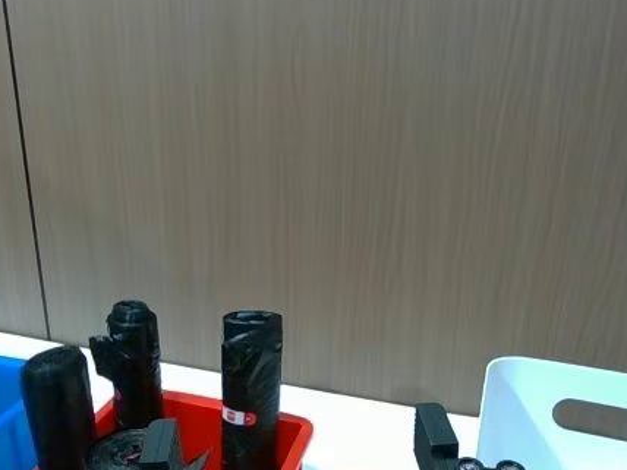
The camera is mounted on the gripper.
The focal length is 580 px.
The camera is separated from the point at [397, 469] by twenty inches.
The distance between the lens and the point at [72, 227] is twenty-six inches.
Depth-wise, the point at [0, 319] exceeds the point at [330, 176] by six inches.
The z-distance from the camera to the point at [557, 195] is twenty-one inches.
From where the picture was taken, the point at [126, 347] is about seventeen inches away.
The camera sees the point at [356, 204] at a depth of twenty-three inches.
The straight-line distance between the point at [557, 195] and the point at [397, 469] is eleven inches.
